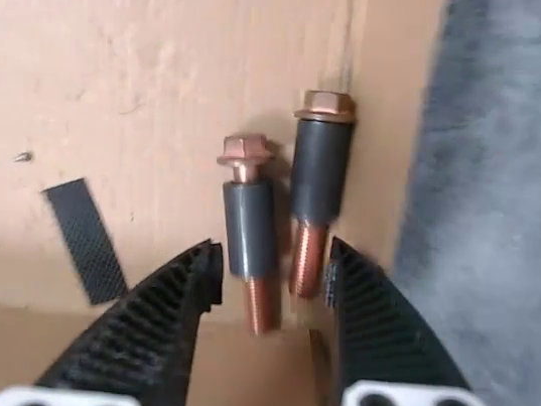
The actual distance between the spot at (264, 177) and the spot at (188, 262) is close to 4.2 cm.
Relative to the camera, the spot at (145, 28) sits at a depth of 14.7 cm.
The camera sees the spot at (34, 313) at a depth of 16.9 cm.
Between the spot at (213, 317) and the spot at (188, 262), the nearer to the camera turns out to be the spot at (188, 262).
Relative to the camera, the spot at (423, 368) sits at a depth of 8.8 cm.
